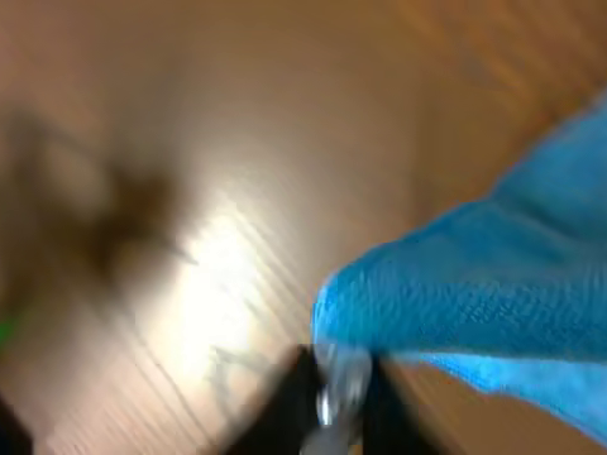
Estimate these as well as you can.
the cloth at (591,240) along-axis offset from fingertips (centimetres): 10.9
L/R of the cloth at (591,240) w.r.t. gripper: right
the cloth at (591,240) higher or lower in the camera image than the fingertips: higher
